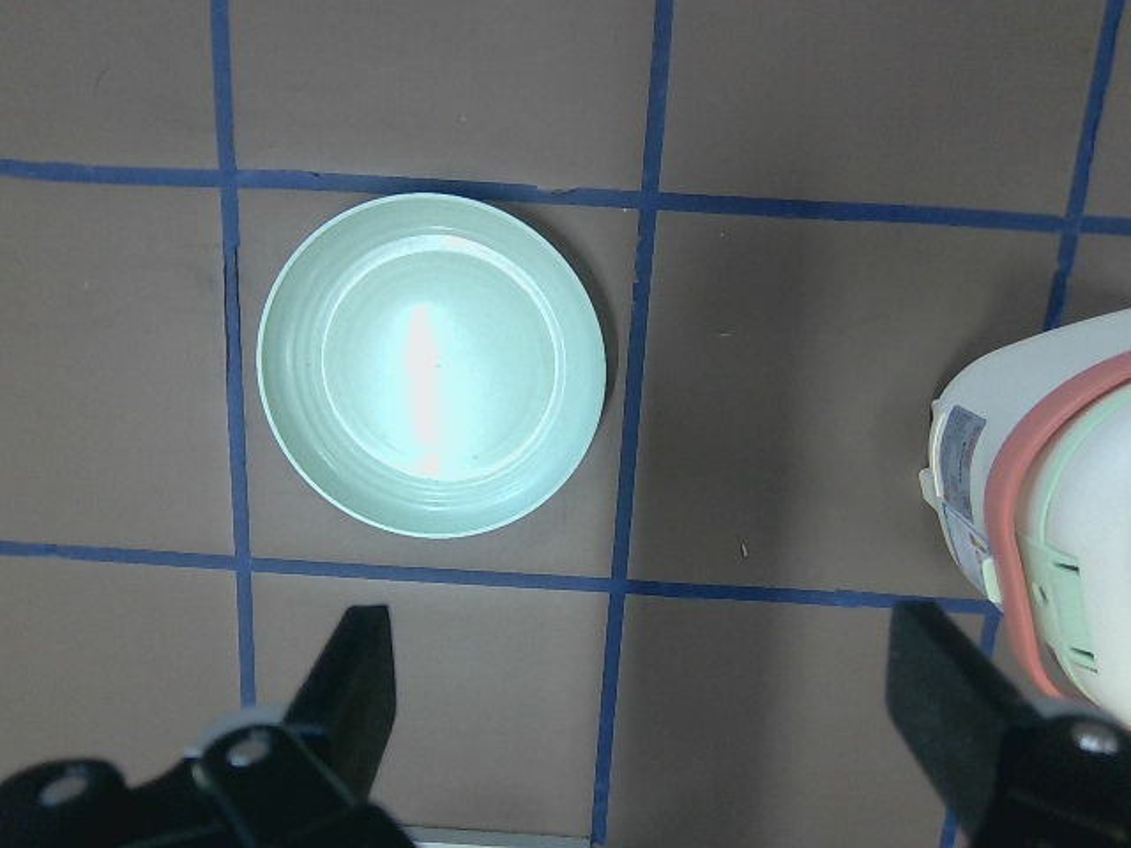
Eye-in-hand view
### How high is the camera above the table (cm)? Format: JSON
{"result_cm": 48.7}

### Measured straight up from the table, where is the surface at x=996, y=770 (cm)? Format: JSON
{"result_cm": 38.7}

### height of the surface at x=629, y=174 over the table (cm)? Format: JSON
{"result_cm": 0.0}

